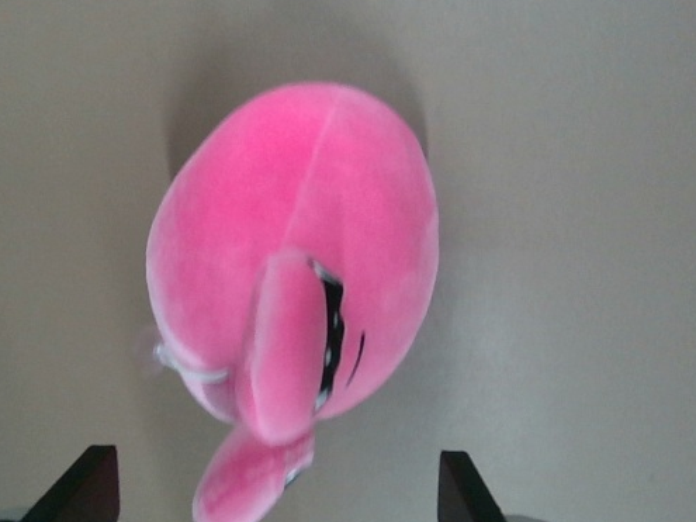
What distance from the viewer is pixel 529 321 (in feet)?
1.123

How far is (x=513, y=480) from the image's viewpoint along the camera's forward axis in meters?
0.391

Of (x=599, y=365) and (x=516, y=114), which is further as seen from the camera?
(x=599, y=365)

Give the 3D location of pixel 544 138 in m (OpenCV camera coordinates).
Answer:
(0.105, -0.065, 0.300)

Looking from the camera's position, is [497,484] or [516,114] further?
[497,484]

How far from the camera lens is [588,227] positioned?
31.5 centimetres

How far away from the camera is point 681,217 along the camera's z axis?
1.005ft

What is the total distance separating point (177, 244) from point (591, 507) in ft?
1.137

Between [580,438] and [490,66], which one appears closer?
[490,66]

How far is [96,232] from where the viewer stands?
14.16 inches

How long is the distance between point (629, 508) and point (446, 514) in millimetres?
317

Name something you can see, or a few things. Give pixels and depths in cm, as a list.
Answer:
- pink toy [294, 265]: 17.6 cm

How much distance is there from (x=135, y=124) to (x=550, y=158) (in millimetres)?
242

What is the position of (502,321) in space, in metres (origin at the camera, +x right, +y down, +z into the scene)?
(0.096, 0.038, 0.345)

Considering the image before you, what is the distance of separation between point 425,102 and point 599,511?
0.312 meters

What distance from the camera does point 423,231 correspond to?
0.808ft

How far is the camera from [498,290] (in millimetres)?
337

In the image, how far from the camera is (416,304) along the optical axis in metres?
0.257
